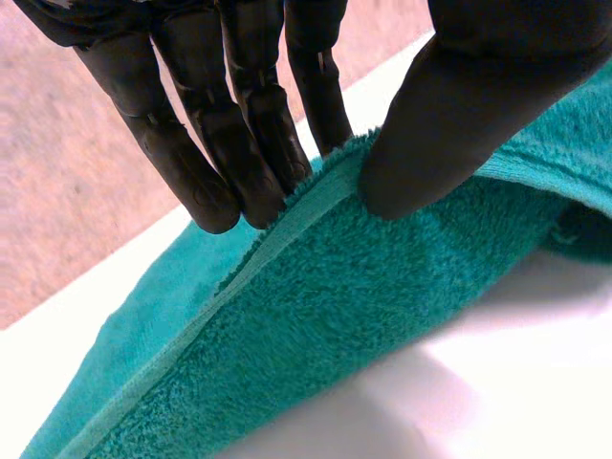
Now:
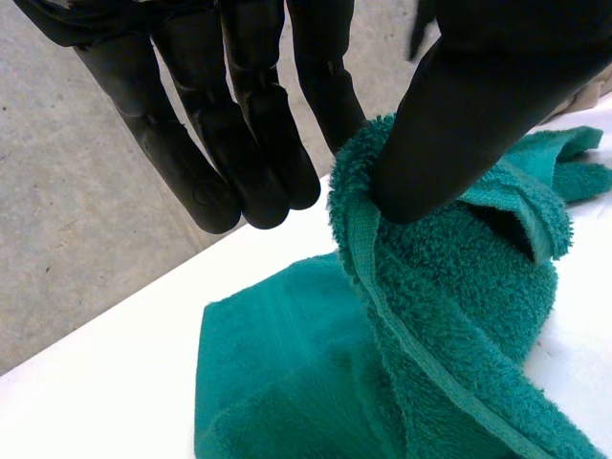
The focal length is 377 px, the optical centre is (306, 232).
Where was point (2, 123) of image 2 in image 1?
[1, 20]
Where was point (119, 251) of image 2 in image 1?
[149, 170]
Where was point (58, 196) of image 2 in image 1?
[77, 108]
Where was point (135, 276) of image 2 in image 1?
[168, 196]
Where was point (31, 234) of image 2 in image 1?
[54, 152]
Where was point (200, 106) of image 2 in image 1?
on the gripper
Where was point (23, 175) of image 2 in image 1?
[36, 84]
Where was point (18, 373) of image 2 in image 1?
[65, 296]
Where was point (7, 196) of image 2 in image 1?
[22, 109]
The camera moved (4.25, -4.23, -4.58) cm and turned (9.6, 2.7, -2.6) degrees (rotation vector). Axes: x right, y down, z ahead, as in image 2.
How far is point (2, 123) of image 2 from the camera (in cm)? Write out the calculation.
In image 1: (1, 20)
Lens distortion: small
With the camera's turn undone = (1, 20) rotated by (-9.6, -2.7, 2.6) degrees = (5, 77)
Shift in y = 77 − 123 = -46 px
Pixels from centre = 77 − 232 = -155 px
Depth = (focal length × move down − pixels from centre × move ahead) ÷ shift = (377 × (-4.23) − (-155) × (-4.58)) ÷ (-46) = (-1594.71 − 709.9) ÷ (-46) = -2304.61 ÷ (-46) = 50.1 cm
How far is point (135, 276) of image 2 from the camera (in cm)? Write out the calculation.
In image 1: (168, 196)
Lens distortion: small
With the camera's turn undone = (168, 196) rotated by (-9.6, -2.7, 2.6) degrees = (148, 252)
Shift in y = 252 − 276 = -24 px
Pixels from centre = 252 − 232 = 20 px
Depth = (focal length × move down − pixels from centre × move ahead) ÷ shift = (377 × (-4.23) − 20 × (-4.58)) ÷ (-24) = (-1594.71 − (-91.6)) ÷ (-24) = -1503.11 ÷ (-24) = 62.6 cm
